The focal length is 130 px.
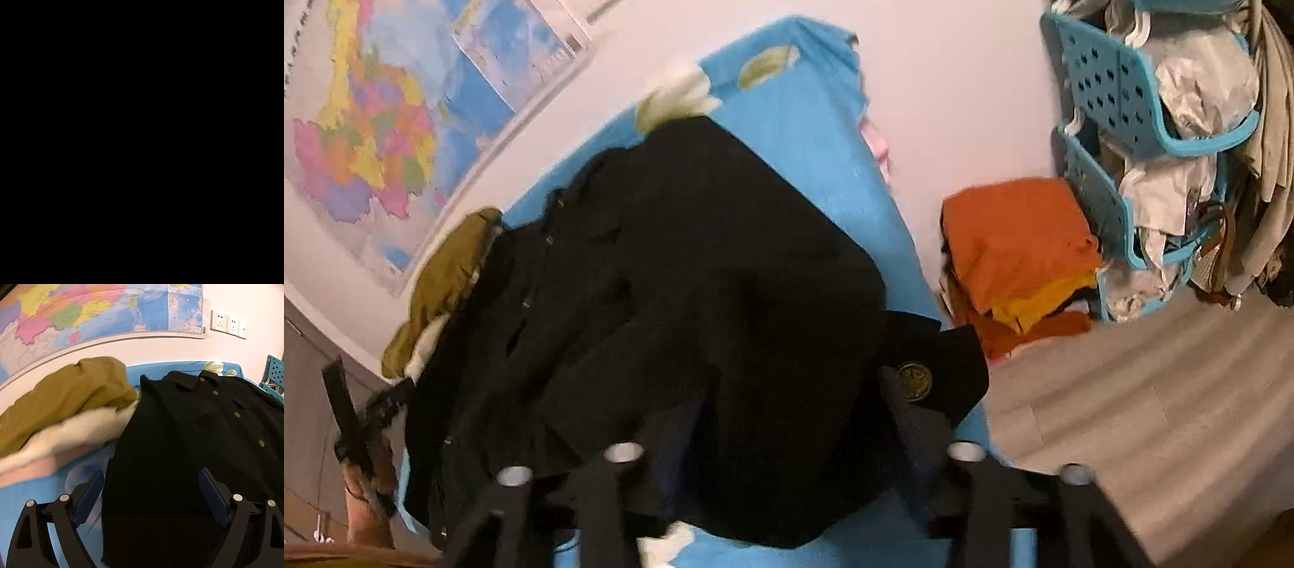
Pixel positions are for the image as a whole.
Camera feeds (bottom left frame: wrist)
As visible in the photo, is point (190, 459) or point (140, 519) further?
point (190, 459)

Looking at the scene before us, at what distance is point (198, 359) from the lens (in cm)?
42.4

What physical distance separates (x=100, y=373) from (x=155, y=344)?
25.4 centimetres

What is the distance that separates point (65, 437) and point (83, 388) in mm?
69

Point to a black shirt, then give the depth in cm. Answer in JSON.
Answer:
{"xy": [194, 437], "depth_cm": 19.8}

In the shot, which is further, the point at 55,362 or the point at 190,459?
the point at 55,362

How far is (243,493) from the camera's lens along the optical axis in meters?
0.120

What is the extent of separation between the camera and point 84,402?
164 millimetres

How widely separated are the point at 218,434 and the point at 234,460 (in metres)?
0.056

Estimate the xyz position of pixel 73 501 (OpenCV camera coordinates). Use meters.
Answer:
(-0.044, 0.046, 0.066)

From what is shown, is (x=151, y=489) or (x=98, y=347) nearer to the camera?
(x=151, y=489)

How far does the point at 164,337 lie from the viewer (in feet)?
1.144

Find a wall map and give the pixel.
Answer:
(84, 317)

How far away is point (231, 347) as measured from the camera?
1.343 feet

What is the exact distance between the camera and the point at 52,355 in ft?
0.912

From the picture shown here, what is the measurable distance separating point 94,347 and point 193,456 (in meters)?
0.366

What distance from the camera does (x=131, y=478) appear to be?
150 millimetres

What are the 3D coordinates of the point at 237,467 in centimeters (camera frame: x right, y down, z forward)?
(13.9, 6.0, 15.2)

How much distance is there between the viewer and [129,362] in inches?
15.01
